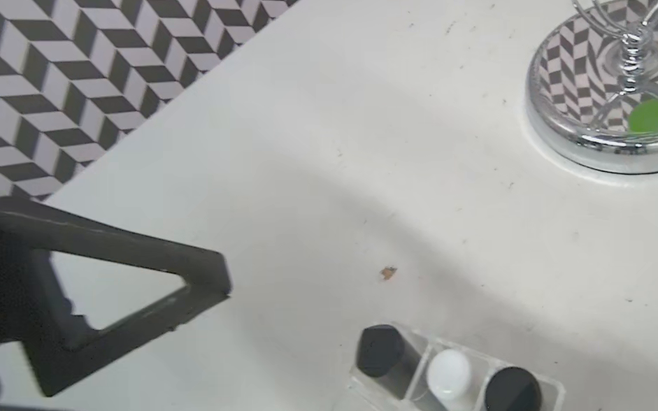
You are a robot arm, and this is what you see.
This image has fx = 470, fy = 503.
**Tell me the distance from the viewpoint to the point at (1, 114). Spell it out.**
nineteen inches

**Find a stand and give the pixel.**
(639, 156)

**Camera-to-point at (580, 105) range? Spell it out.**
eleven inches

